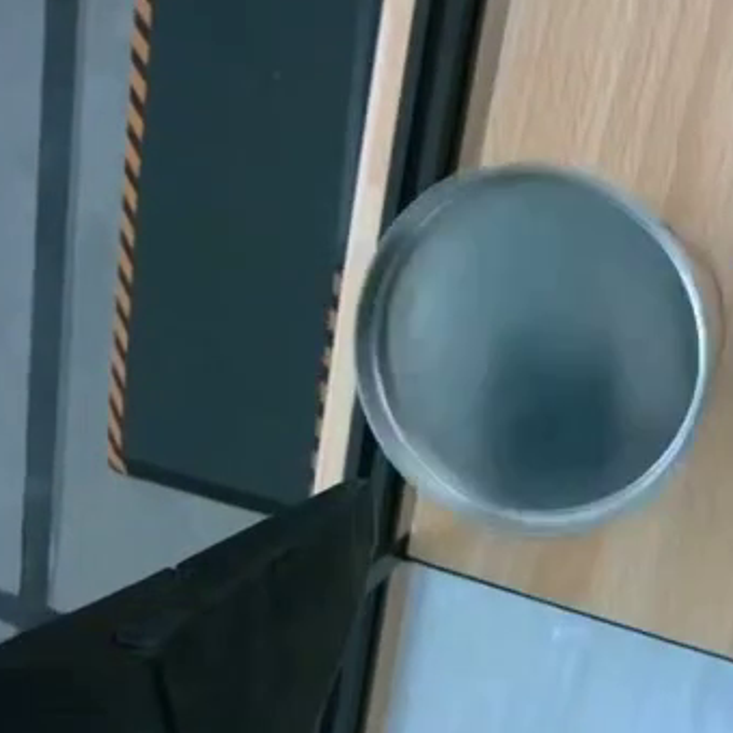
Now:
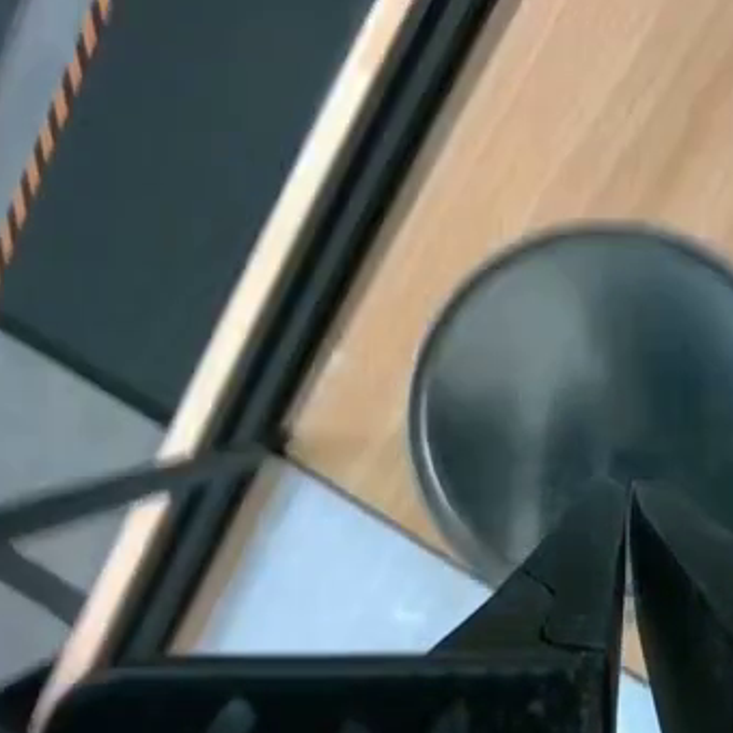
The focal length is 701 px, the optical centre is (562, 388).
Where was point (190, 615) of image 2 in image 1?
[372, 710]
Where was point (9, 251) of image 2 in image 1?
[122, 405]
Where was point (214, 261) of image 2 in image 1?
[294, 361]
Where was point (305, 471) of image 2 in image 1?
[430, 566]
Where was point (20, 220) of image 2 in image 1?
[123, 377]
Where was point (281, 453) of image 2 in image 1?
[405, 557]
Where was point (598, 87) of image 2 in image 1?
[584, 145]
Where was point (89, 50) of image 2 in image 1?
[133, 209]
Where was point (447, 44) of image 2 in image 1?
[437, 144]
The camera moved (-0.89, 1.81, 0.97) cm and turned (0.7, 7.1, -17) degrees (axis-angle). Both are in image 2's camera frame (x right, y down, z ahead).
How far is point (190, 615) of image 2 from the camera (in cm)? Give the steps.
Same point in image 1: (372, 710)
Lens distortion: small
Without the rotation = (372, 710) rotated by (-0.7, -7.1, 17) degrees = (181, 650)
Disparity in y = 650 − 615 = 35 px
Pixels from centre = 650 − 388 = 262 px
Depth = (focal length × move down − pixels from centre × move ahead) ÷ disparity = (701 × 1.81 − 262 × 0.97) ÷ 35 = (1268.81 − 254.14) ÷ 35 = 1014.67 ÷ 35 = 29.0 cm
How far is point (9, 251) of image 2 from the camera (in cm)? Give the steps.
Same point in image 1: (122, 405)
Lens distortion: too large to triangulate
Depth ≈ 116.1 cm
